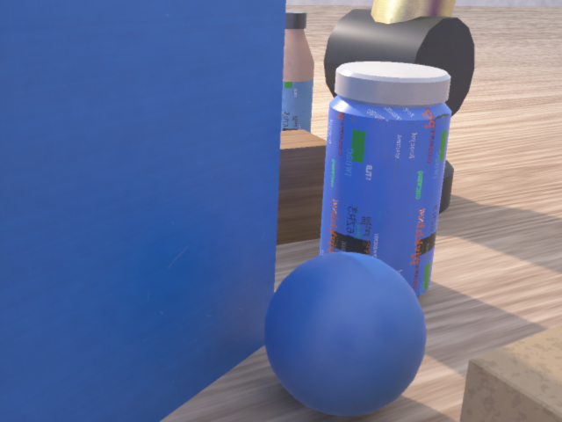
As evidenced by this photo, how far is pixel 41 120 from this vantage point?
19.9 centimetres

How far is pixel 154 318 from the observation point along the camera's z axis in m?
0.26

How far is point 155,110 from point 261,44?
0.07m

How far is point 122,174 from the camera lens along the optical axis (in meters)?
0.23

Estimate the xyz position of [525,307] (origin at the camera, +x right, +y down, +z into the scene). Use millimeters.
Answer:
(137, 54, 388)

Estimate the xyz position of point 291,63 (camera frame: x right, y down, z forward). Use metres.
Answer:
(0.008, -0.123, 0.579)

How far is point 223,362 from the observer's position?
311 millimetres

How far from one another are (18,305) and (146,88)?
8.1cm

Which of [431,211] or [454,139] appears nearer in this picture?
[431,211]

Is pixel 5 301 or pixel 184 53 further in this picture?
pixel 184 53

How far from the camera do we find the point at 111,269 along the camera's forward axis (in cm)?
23.7

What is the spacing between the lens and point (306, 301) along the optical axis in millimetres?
263

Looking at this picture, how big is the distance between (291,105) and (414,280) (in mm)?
258

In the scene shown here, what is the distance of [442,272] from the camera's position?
0.43 m

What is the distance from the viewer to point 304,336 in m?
0.26

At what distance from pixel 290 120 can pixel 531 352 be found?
1.328 ft

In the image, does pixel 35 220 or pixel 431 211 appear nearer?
pixel 35 220
